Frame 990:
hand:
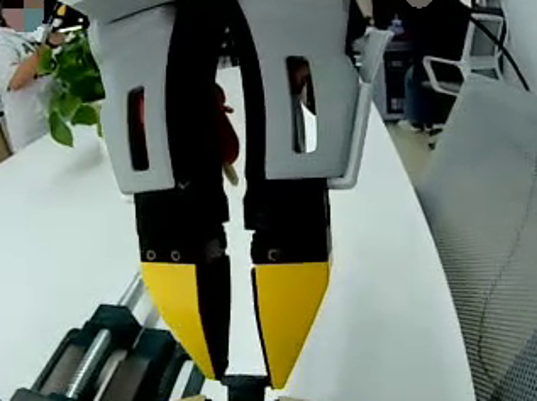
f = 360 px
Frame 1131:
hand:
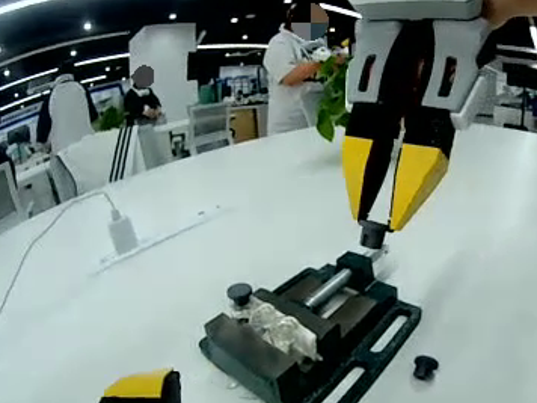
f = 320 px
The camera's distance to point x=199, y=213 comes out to 57.9 centimeters.
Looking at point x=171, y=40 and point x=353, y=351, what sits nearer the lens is point x=353, y=351.
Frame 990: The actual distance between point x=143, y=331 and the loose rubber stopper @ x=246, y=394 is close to 15.8 centimeters.
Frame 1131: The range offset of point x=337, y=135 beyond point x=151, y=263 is 82.3 centimeters.
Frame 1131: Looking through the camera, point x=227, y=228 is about 49.9 centimeters away.
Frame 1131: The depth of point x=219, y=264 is 39.2 centimeters.
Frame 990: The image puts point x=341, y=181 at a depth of 9.6 centimeters.
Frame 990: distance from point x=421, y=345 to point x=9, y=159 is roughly 131.7 centimeters
